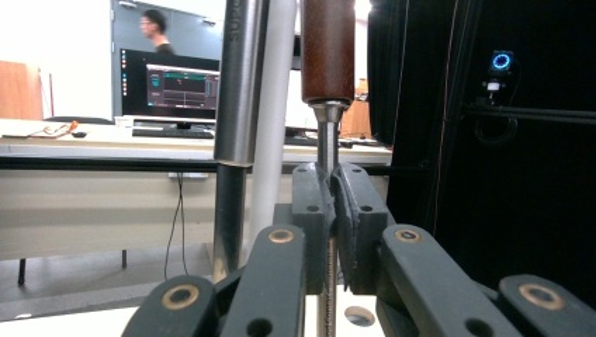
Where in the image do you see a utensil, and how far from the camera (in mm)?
(326,48), 101 mm

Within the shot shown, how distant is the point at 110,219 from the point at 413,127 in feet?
4.493

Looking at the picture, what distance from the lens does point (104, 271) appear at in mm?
1553

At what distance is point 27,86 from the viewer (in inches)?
127.47

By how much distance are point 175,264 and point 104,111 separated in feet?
9.524

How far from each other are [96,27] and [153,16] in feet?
2.182

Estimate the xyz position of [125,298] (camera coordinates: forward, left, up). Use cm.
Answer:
(138.1, 79.1, -59.3)

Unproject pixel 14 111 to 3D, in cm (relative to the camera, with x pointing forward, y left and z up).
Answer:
(323.0, 303.2, 61.0)

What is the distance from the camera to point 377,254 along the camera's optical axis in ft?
0.256

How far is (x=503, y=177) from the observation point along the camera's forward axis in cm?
122.3

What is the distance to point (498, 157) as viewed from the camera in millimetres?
1248

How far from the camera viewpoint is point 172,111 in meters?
1.595

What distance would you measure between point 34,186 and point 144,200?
1.263ft

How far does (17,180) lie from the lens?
3.739 feet

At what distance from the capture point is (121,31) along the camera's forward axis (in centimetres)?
351.2

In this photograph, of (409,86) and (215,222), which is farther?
(409,86)

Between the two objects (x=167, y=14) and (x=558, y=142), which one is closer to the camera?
(x=558, y=142)

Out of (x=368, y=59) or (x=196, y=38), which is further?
(x=196, y=38)
